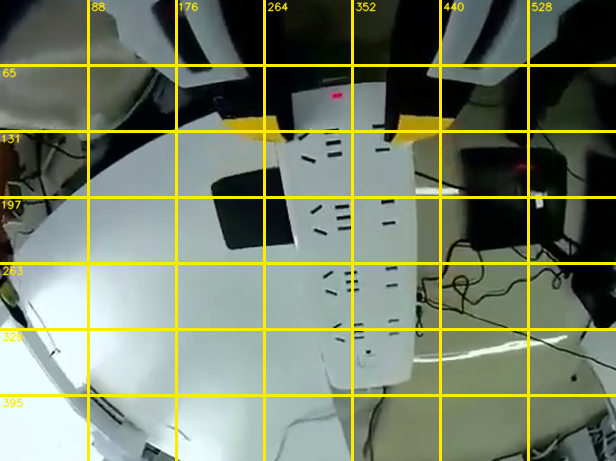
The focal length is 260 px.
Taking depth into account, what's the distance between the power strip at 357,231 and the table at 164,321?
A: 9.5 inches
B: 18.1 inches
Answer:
A
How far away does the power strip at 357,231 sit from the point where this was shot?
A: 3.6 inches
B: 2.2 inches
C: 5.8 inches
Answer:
C
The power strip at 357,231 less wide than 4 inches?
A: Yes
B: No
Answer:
A
